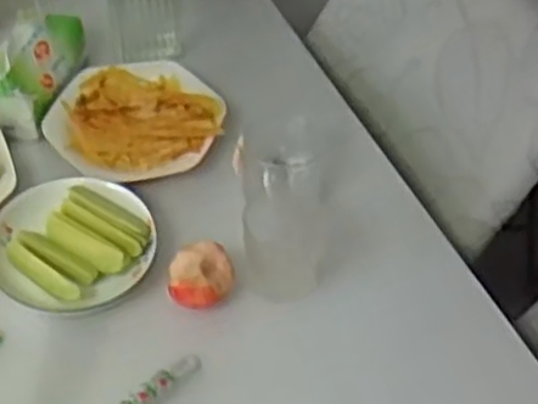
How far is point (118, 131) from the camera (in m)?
0.977
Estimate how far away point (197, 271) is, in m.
0.812
